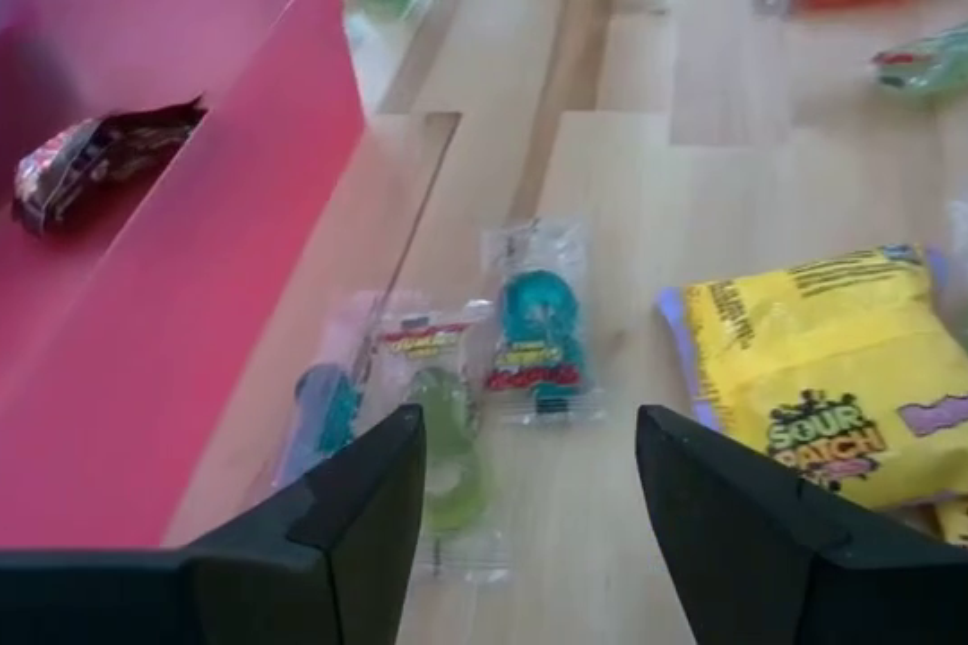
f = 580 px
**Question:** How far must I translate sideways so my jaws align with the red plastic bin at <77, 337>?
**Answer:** 10.2 centimetres to the left.

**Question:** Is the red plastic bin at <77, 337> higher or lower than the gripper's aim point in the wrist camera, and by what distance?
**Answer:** 0.8 centimetres up.

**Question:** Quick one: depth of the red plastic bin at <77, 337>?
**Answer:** 13.1 centimetres.

